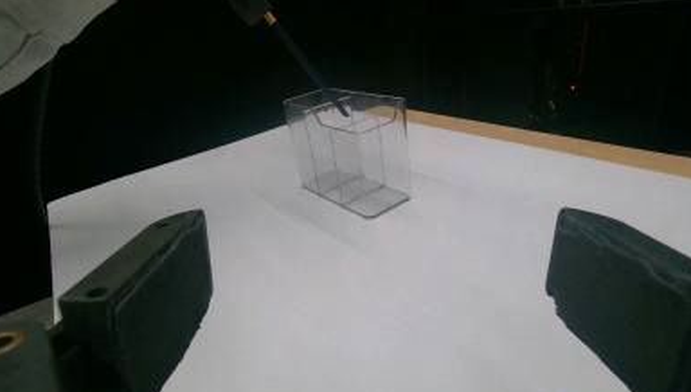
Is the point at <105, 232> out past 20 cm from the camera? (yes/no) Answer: yes
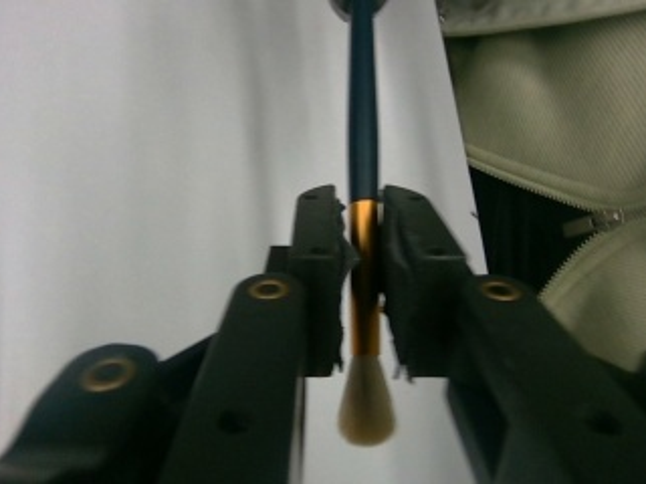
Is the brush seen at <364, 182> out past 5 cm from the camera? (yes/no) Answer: yes
